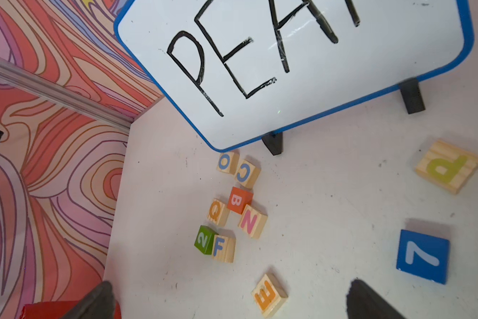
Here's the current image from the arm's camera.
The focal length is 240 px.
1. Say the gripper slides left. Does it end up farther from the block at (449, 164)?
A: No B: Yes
B: Yes
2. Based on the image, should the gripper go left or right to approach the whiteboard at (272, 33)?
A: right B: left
A: right
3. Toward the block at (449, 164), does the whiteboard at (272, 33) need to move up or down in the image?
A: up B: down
B: down
